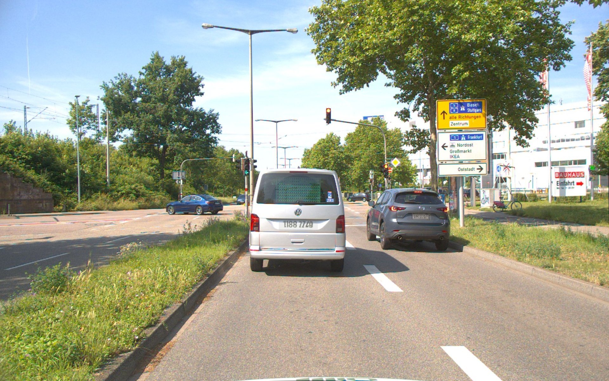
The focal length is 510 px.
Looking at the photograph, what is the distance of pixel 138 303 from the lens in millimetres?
6033

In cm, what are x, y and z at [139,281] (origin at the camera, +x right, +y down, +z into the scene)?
(-228, 120, 685)

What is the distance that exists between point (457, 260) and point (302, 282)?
4.66 m

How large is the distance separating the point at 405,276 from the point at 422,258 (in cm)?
263

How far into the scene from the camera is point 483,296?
773 cm

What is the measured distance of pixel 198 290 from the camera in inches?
289

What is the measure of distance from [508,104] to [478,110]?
106 inches

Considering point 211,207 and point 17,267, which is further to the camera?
point 211,207

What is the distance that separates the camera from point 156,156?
249 feet

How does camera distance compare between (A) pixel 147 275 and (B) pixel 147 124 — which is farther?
(B) pixel 147 124

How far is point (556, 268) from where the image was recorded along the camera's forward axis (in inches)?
377

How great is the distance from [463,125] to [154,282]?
52.9 ft

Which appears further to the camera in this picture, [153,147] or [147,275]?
[153,147]

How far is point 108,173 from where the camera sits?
53.7m

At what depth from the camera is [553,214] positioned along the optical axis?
85.9 feet

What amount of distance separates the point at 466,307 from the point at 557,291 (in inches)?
85.0

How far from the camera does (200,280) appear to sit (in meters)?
7.89

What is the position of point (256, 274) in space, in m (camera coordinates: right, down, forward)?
(-0.98, 1.52, 9.45)

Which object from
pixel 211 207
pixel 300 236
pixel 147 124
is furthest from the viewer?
pixel 147 124

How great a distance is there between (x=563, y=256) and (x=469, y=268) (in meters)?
2.35

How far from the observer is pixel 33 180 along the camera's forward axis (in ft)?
148

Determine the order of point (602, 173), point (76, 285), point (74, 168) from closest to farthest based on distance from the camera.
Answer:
point (76, 285)
point (602, 173)
point (74, 168)

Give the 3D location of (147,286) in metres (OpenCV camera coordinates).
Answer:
(-2.11, 1.23, 6.67)
